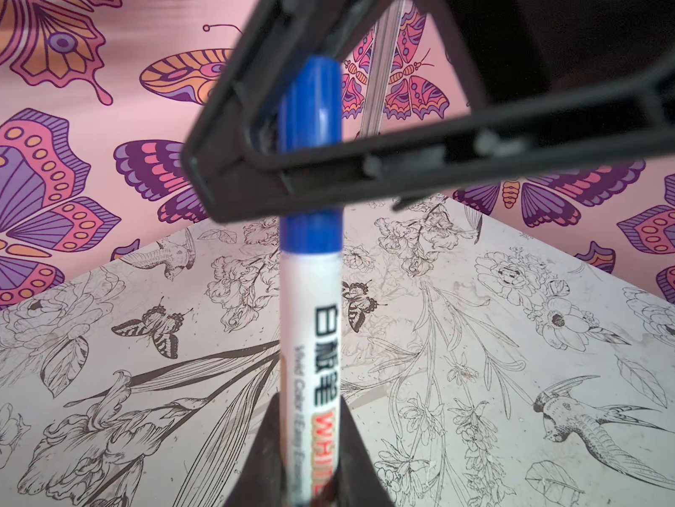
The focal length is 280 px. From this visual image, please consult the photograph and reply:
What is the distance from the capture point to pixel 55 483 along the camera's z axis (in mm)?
227

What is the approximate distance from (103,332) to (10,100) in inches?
10.22

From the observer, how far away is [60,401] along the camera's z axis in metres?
0.269

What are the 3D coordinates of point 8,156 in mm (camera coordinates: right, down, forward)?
(-373, -102, 280)

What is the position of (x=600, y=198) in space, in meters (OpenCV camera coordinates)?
(0.439, -0.087, 0.531)

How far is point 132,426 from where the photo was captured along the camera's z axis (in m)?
0.266

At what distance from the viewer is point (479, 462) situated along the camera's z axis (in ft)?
0.971

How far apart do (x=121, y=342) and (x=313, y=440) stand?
37.2 centimetres

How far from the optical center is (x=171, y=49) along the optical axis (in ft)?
1.162

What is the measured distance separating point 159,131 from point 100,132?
7.2cm

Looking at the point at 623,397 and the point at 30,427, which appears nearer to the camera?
the point at 30,427

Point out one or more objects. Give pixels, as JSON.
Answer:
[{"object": "blue pen cap", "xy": [312, 131]}]

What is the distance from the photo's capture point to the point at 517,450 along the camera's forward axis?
31.0 centimetres

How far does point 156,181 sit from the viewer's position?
1.364 feet

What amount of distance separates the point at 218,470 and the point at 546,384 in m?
0.372

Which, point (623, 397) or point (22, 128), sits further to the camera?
point (623, 397)

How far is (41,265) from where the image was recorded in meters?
0.348
